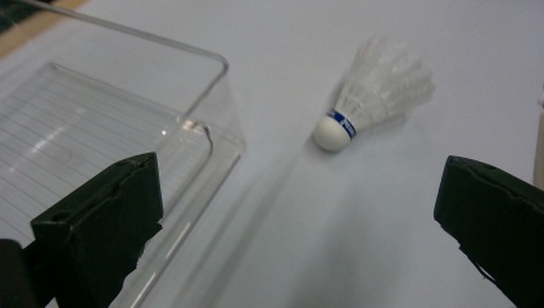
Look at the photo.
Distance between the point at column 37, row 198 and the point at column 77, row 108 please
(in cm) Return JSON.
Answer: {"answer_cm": 8.8}
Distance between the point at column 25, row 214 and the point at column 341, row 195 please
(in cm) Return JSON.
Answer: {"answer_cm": 22.6}
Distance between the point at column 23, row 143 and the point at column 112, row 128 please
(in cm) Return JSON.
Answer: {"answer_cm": 7.6}
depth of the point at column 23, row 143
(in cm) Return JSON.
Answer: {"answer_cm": 23.5}
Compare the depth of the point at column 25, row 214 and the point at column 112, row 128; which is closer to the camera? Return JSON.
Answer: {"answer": "point at column 25, row 214"}
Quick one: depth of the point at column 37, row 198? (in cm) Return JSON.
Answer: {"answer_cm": 20.6}
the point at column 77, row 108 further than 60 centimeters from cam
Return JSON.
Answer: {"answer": false}
